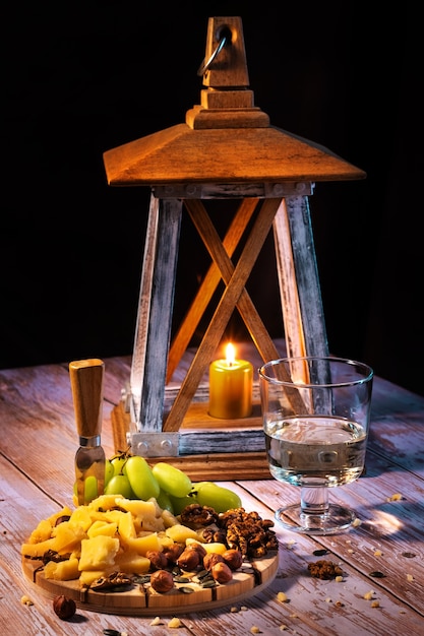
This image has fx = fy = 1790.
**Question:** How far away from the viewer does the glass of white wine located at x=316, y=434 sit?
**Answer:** The camera is 142.4 cm from the glass of white wine located at x=316, y=434.

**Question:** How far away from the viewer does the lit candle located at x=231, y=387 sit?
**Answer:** The camera is 159.7 cm from the lit candle located at x=231, y=387.

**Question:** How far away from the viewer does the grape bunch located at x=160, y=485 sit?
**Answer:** The camera is 140.6 cm from the grape bunch located at x=160, y=485.

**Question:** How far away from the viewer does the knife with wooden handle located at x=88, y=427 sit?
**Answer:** The camera is 139.4 cm from the knife with wooden handle located at x=88, y=427.

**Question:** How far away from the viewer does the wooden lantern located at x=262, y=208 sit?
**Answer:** The camera is 153.0 cm from the wooden lantern located at x=262, y=208.

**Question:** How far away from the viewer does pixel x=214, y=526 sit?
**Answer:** The camera is 138.7 cm from pixel x=214, y=526.

